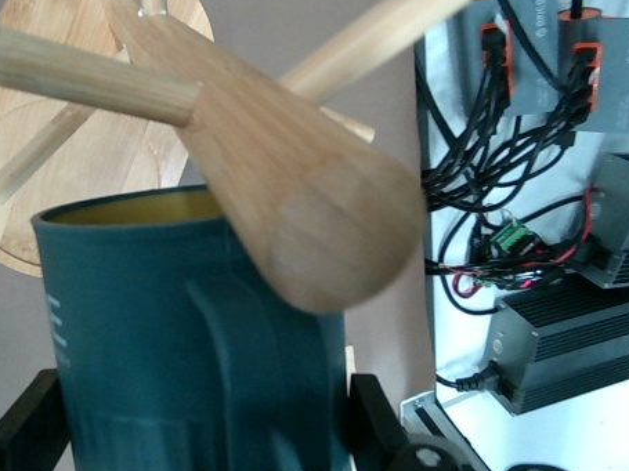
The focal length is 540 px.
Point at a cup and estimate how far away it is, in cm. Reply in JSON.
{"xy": [205, 387], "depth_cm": 11.2}
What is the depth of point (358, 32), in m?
0.112
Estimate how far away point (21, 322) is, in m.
0.388
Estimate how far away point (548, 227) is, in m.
0.521
